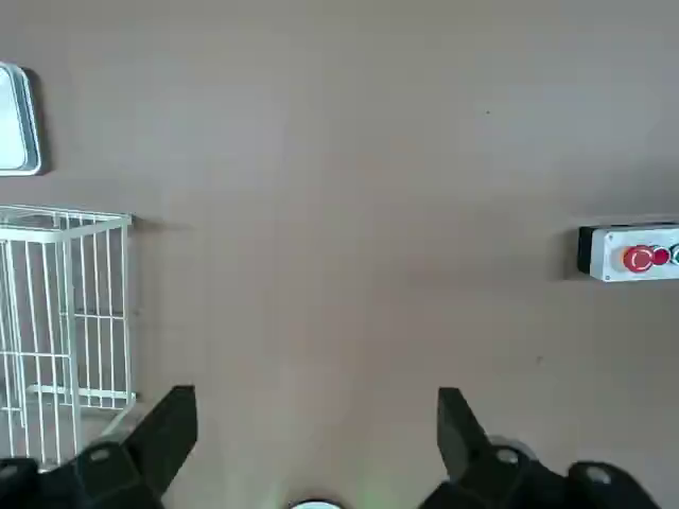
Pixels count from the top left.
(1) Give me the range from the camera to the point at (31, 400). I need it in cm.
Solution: 67.8 cm.
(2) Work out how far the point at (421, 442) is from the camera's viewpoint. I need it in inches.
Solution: 27.5 in.
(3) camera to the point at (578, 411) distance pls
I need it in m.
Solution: 0.688 m.
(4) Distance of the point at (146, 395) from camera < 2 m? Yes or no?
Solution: Yes.
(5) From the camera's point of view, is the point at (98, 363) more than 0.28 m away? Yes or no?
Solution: Yes.
